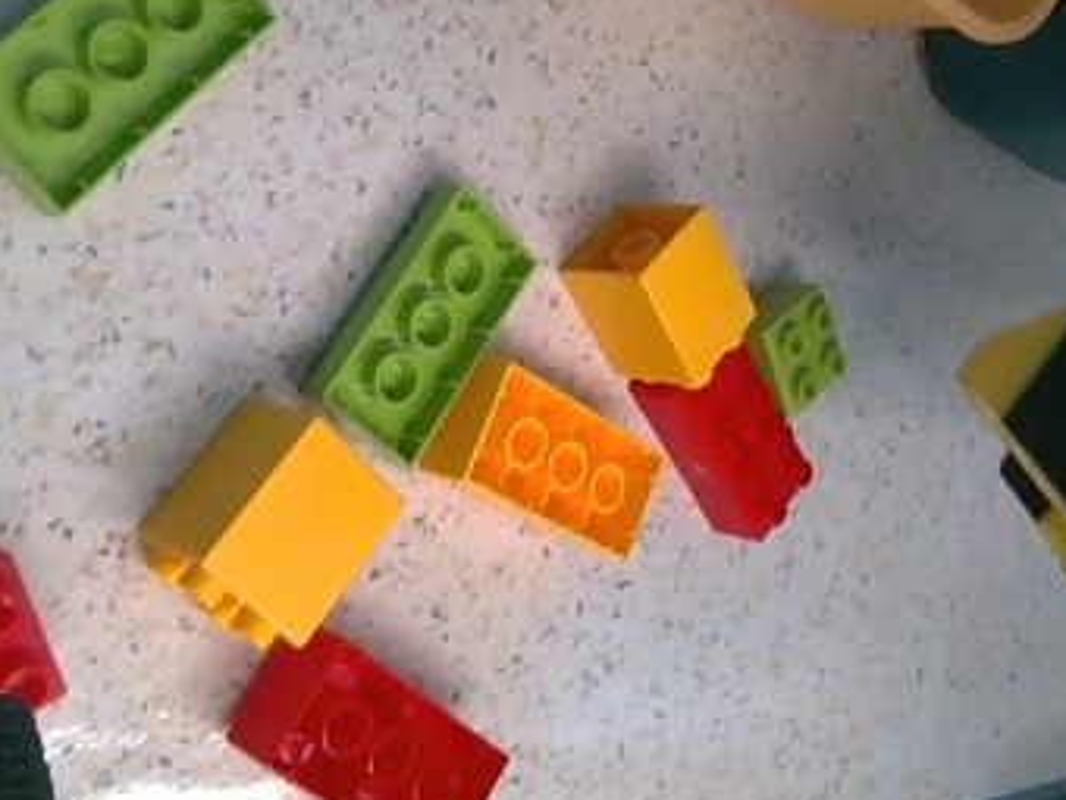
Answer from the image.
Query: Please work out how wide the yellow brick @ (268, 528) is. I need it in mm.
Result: Probably around 43 mm.
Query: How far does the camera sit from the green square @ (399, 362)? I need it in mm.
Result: The depth is 292 mm.
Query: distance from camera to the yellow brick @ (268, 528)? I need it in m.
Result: 0.25 m.
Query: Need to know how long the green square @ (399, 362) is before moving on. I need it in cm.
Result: It's about 6 cm long.
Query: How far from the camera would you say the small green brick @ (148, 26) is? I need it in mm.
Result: About 245 mm from the camera.
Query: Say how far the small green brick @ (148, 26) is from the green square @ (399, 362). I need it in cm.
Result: Somewhere around 9 cm.
